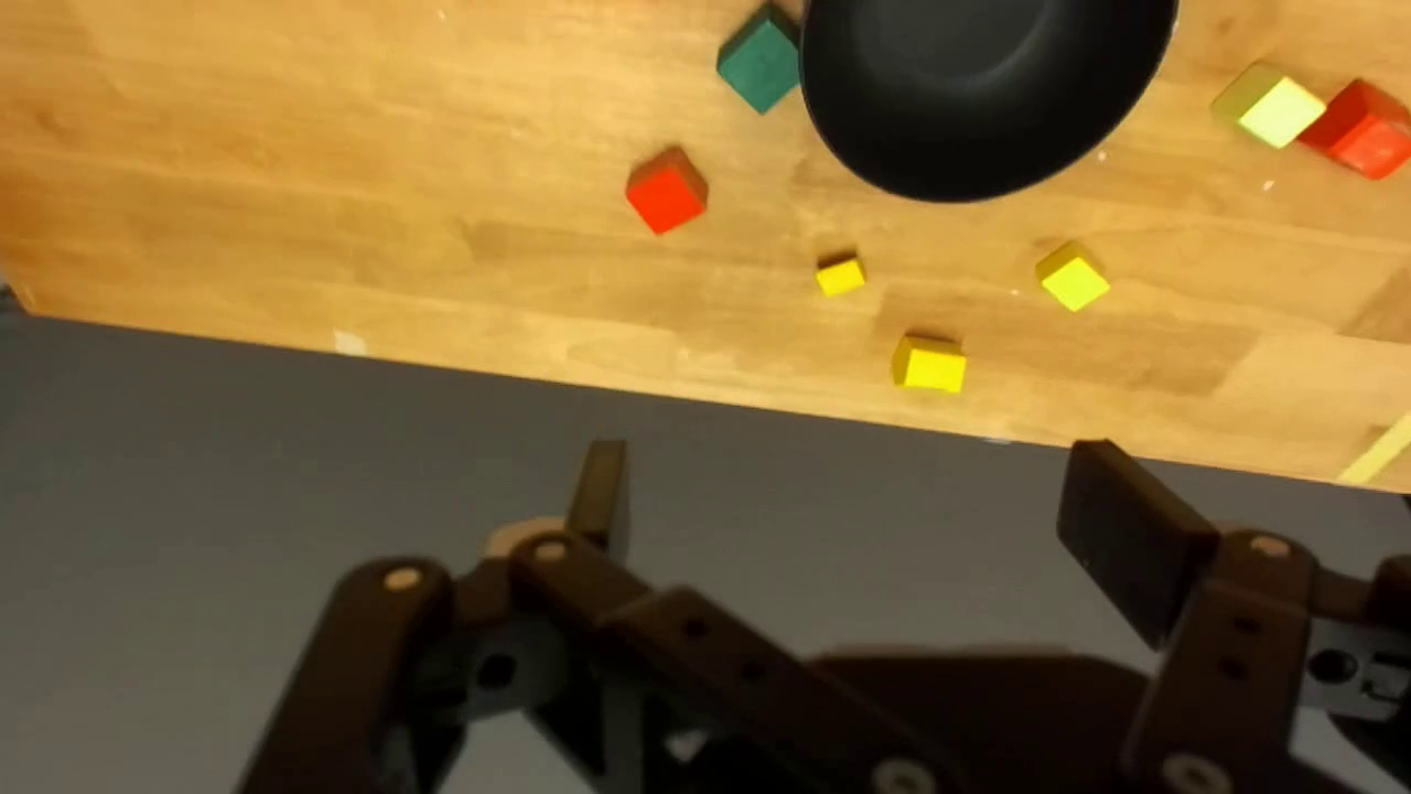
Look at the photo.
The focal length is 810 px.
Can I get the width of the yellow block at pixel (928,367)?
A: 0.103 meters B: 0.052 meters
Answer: B
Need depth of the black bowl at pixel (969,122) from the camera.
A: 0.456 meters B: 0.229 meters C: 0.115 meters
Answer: A
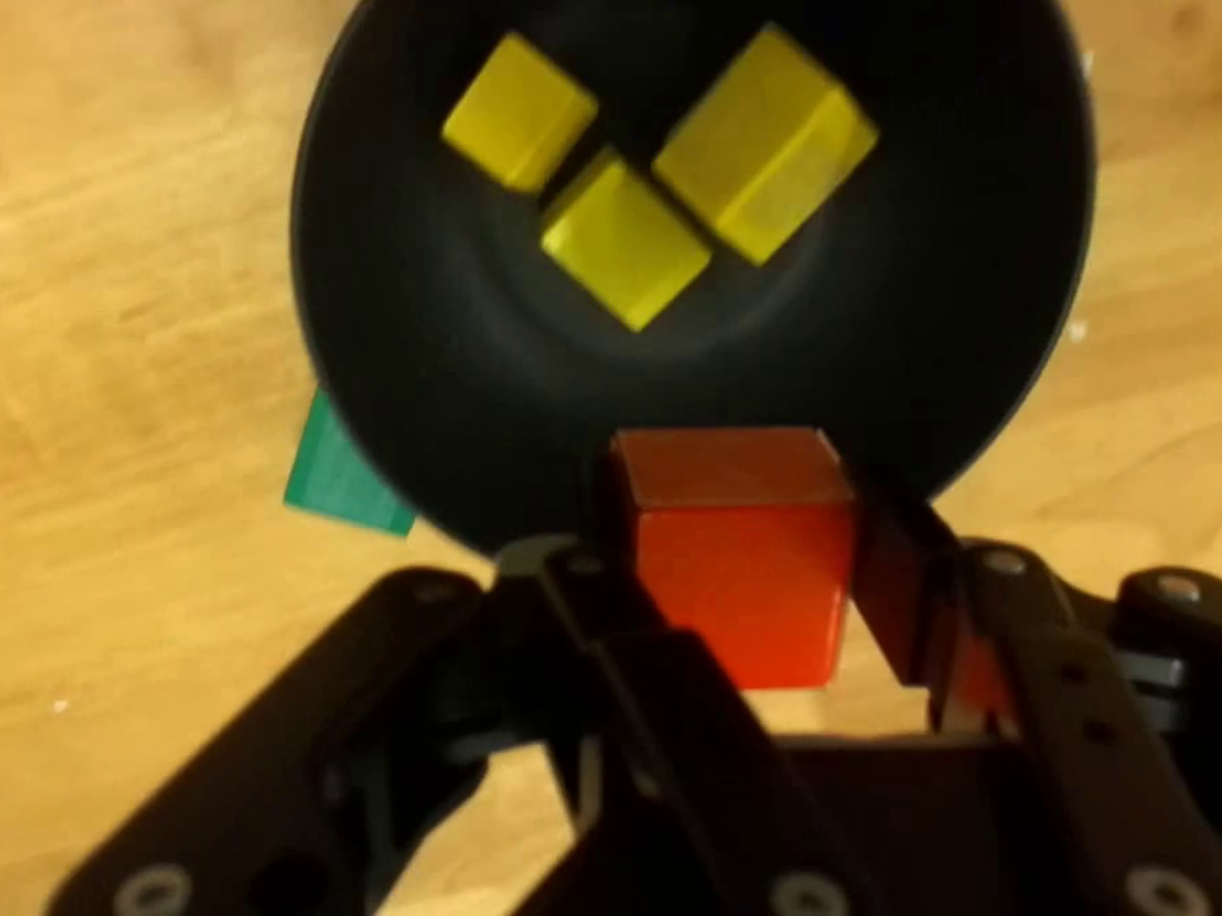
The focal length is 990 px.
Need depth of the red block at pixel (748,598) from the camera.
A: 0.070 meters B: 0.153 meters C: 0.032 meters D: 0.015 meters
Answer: B
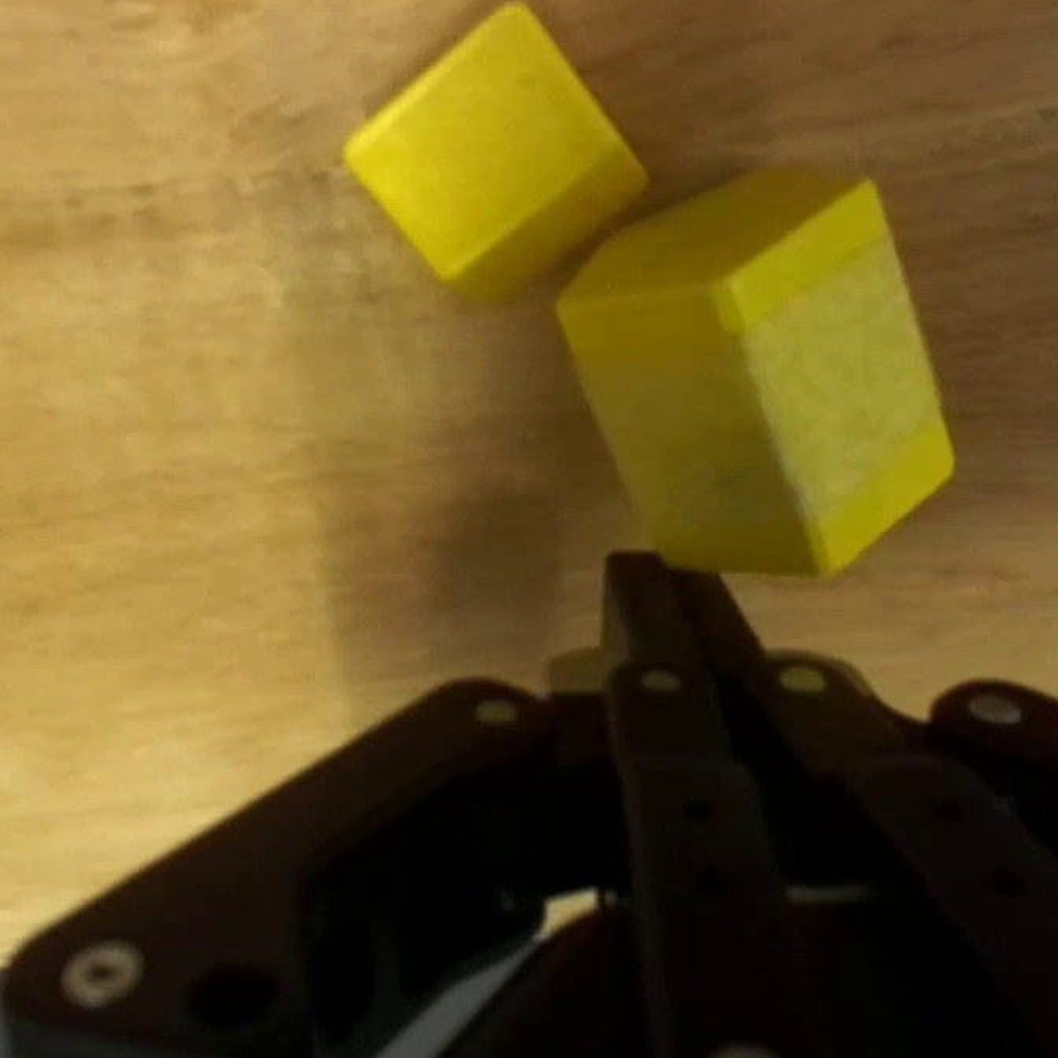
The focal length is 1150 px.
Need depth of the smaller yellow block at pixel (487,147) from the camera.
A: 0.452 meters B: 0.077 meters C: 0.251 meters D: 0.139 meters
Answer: D
